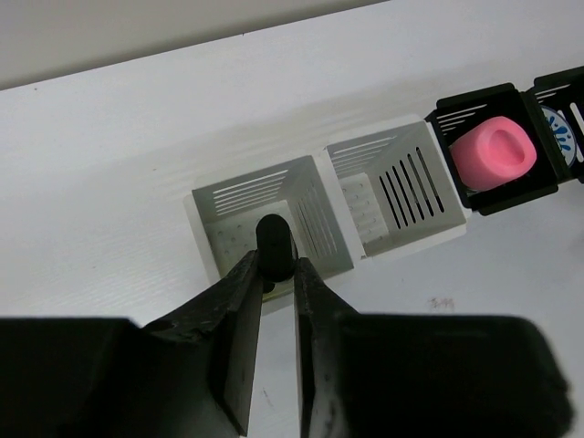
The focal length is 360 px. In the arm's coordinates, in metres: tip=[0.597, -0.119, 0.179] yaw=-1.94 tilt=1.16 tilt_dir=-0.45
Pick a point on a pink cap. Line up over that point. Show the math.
Pink cap: pixel (495, 152)
Spot straight below the gripper: (277, 262)
Offset right in the image ≈ 0.141 m
Offset up in the image ≈ 0.077 m
Image right, in the arm's axes = (cos(yaw), sin(yaw)) = (cos(-1.94), sin(-1.94)) = (-0.361, -0.933)
Image up, in the arm's axes = (-sin(yaw), cos(yaw)) = (0.933, -0.361)
Move = offset right * image right + offset up * image up = 0.141 * (-0.361, -0.933) + 0.077 * (0.933, -0.361) = (0.021, -0.159) m
New position = tip + move = (0.597, -0.119) + (0.021, -0.159) = (0.618, -0.278) m
Distance to move = sqrt(0.021^2 + (-0.159)^2) = 0.160 m
Lined up to begin with (within 0.02 m)? 0.160 >= 0.02, so no
